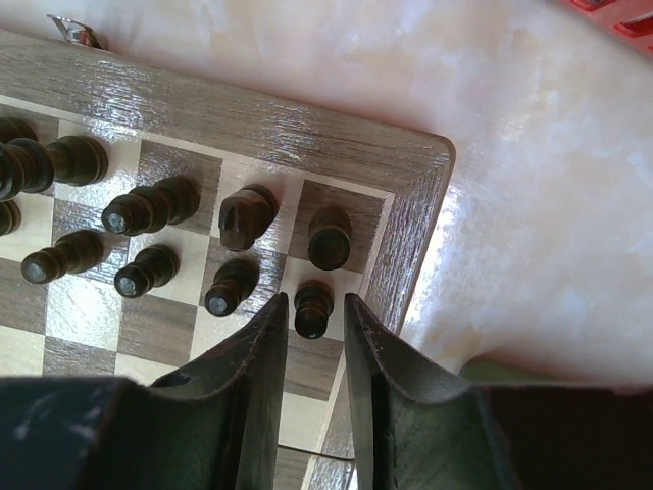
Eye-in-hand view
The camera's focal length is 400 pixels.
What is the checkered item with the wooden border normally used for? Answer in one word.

Chess

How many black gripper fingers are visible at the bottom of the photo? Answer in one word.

Two

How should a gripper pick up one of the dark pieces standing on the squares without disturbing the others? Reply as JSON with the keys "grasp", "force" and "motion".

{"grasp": "pinch the upper part of the piece from above", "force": "gentle", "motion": "lift straight up before moving sideways"}

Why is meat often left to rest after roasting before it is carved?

Resting helps the meat hold on to its juices, so it stays moist when carved.

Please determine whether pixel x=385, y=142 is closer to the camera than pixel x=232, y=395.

nope

